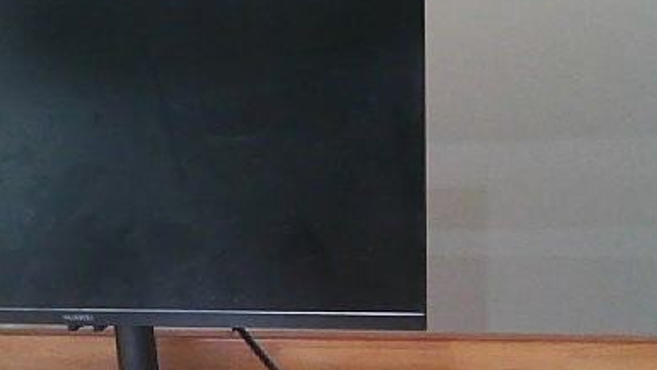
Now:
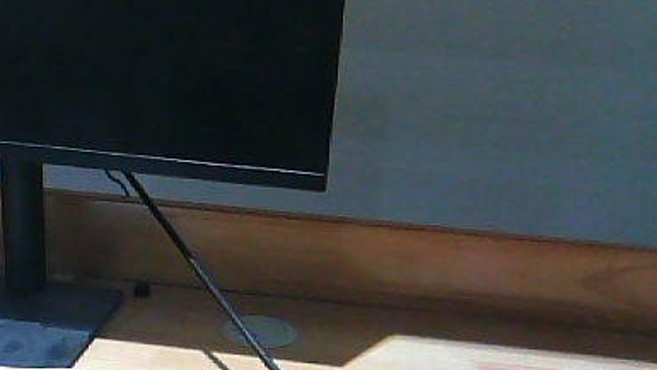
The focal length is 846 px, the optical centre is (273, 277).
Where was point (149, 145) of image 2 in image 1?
[250, 301]
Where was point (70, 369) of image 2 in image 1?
out of view
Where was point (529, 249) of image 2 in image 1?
[652, 352]
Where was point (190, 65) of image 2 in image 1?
[282, 223]
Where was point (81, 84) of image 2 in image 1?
[181, 251]
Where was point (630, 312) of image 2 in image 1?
out of view
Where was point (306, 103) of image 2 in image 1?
[398, 248]
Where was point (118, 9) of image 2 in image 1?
[210, 179]
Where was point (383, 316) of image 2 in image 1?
out of view
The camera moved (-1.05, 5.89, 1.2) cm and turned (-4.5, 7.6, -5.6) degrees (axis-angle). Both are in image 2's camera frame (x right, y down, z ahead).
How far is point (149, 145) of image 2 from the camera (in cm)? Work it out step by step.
Match in image 1: (250, 301)
Lens distortion: small
Corrected for the turn = (250, 301) rotated by (4.5, -7.6, 5.6) degrees = (138, 226)
Shift in y = 226 - 145 = 81 px
Pixels from centre = 226 - 277 = -51 px
Depth = (focal length * move down - pixels from centre * move ahead) / shift = (846 * 5.89 - (-51) * 1.2) / 81 = (4982.94 - (-61.2)) / 81 = 5044.14 / 81 = 62.3 cm
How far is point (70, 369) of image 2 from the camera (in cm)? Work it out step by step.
Match in image 1: out of view, so can't triangulate
Depth by eye ≈ 63.6 cm
